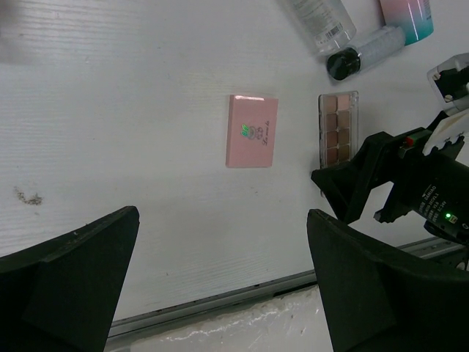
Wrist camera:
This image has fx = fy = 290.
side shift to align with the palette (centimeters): 13.2 to the right
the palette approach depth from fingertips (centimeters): 20.3
